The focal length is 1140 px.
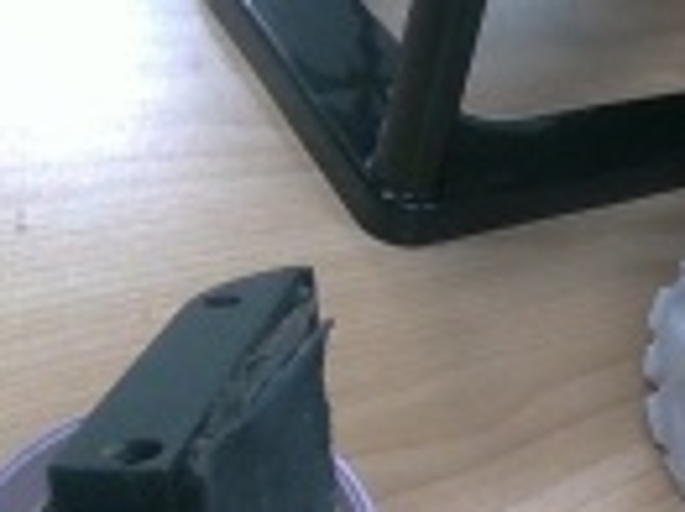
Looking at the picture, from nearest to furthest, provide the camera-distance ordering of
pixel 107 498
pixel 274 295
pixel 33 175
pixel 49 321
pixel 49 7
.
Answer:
pixel 107 498
pixel 274 295
pixel 49 321
pixel 33 175
pixel 49 7

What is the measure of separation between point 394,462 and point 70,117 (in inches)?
4.99

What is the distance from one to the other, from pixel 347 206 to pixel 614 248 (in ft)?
0.23

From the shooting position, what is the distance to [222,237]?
0.28 meters

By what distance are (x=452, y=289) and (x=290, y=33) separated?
0.300 feet

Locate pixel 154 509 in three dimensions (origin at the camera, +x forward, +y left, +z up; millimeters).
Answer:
(76, 12, -17)

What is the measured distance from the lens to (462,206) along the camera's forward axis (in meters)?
0.29

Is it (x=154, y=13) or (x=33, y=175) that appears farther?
(x=154, y=13)

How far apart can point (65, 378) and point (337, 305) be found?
62mm

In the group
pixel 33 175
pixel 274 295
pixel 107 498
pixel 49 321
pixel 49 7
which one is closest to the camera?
pixel 107 498

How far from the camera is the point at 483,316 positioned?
274 millimetres

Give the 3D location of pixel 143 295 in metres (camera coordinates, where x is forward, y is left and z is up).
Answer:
(0.264, 0.042, -0.009)

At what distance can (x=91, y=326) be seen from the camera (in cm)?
25.5

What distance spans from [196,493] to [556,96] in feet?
0.95

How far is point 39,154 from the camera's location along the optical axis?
11.50 inches

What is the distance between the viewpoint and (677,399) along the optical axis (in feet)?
0.80

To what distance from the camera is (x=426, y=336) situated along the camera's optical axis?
0.27m

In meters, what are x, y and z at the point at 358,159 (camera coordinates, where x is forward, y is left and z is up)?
(0.292, -0.005, 0.024)

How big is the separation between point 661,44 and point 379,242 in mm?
154

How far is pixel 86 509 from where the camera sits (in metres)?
0.08

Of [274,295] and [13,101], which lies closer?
[274,295]

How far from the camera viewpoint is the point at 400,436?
244 mm
